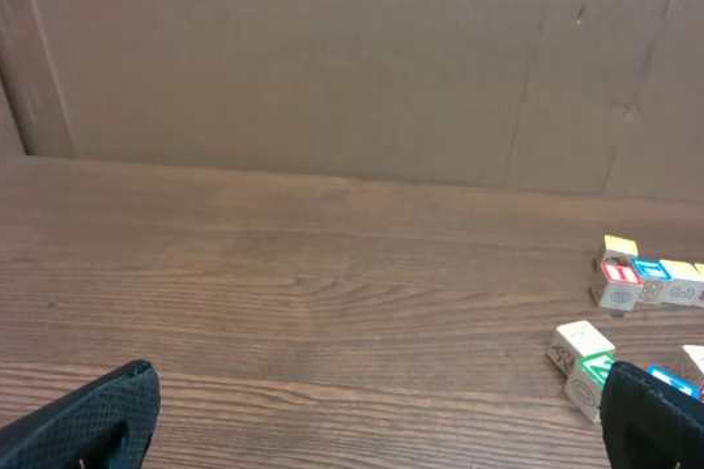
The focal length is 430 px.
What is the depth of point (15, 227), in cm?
45.0
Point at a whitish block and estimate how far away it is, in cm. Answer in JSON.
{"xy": [579, 340], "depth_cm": 31.0}
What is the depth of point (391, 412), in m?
0.282
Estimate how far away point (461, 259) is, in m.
0.448
